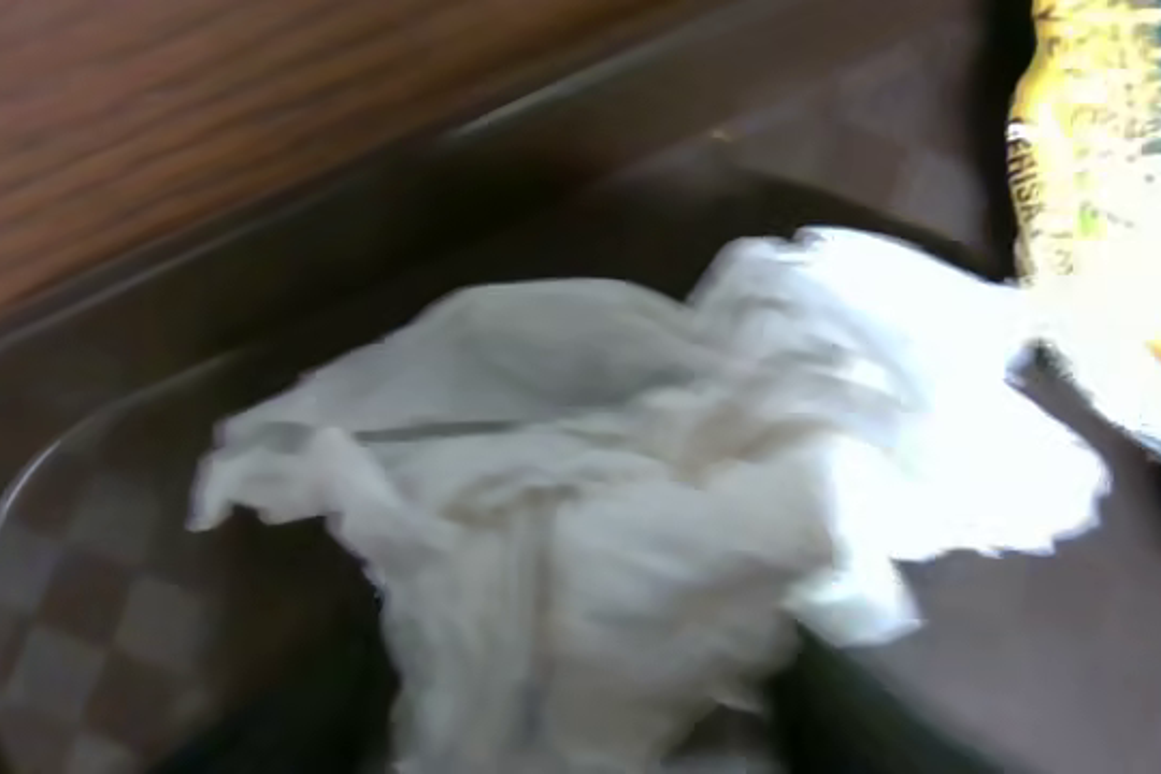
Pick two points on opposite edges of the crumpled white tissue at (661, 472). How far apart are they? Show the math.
Physical span ~ 9.2 cm
Endpoints: (383, 624), (1007, 286)
Span in the image = sqrt((1007 - 383)**2 + (624 - 286)**2) = 710 px
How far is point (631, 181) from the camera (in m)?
0.102
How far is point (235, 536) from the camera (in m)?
0.101
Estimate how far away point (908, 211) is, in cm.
10.2
